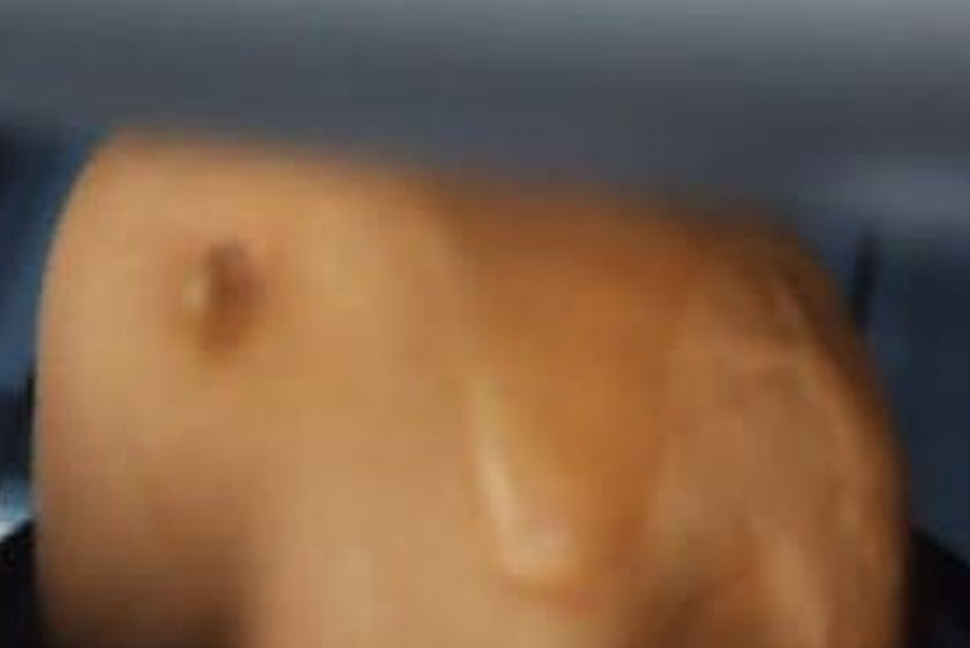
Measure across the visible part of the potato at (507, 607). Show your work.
Physical size ≈ 5.4 cm
Opposite edges: (40, 607), (901, 607)
Size in the image = 901 − 40 = 861 px
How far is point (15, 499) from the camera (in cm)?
20.9
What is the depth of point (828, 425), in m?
0.094
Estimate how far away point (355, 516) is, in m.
0.087
